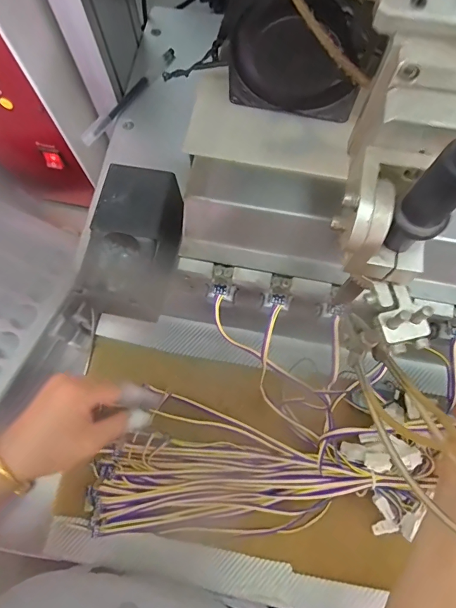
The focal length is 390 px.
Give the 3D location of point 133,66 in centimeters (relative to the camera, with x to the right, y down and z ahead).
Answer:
(-10.3, -26.0, 43.1)

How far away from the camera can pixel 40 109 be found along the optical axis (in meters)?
0.378

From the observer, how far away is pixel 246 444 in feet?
1.374

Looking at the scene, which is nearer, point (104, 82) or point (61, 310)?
point (104, 82)

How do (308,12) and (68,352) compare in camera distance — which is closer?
(308,12)

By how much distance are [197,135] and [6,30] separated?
0.555 feet

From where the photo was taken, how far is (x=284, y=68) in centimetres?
26.9

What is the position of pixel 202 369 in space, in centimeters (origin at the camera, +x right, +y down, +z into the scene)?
(-3.0, 7.6, 45.4)

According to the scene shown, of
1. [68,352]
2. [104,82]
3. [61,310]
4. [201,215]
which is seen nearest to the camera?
[201,215]

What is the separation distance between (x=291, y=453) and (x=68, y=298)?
0.294 meters

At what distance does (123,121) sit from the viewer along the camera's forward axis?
41.4 centimetres

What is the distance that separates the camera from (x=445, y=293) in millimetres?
289

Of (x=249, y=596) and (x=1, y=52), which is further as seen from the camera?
(x=249, y=596)

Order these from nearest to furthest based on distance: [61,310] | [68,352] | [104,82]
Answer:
1. [104,82]
2. [61,310]
3. [68,352]

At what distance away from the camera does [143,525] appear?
0.408 m

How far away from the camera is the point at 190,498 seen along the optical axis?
41.2 cm

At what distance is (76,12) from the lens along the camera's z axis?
32.3 centimetres

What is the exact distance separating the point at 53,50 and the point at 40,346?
0.287 m

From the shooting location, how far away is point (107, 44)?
14.58 inches

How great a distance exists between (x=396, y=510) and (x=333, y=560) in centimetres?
8.2

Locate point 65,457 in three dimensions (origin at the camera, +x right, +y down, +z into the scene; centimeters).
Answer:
(-12.4, 11.7, 30.1)

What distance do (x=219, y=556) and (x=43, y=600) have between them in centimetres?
20.8

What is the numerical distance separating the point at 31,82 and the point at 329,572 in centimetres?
54.6
